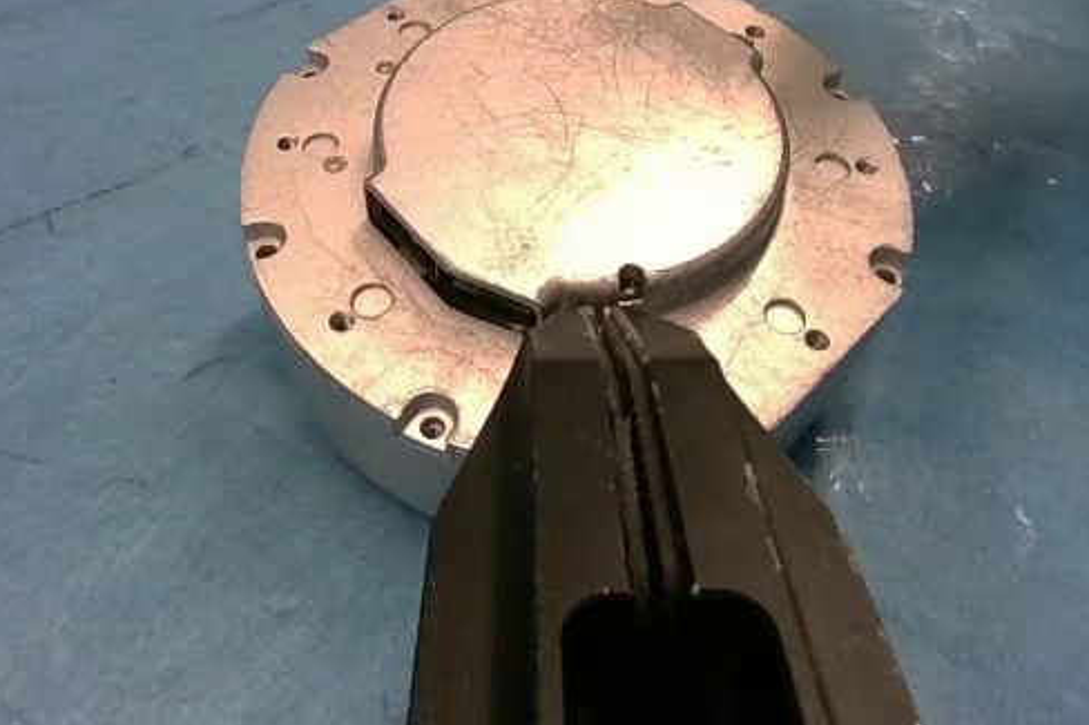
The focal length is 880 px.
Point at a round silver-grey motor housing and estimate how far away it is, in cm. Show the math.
Pixel: (523, 143)
Endpoints: (258, 278), (893, 154)
Apparent span = sqrt((893 - 258)^2 + (278 - 154)^2) = 647 px
Actual span ≈ 9.4 cm
Depth = focal length * actual span / apparent span = 880 * 9.4 / 647 = 12.8 cm
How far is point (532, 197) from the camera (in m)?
0.116
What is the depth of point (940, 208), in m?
0.188
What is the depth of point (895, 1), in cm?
27.1
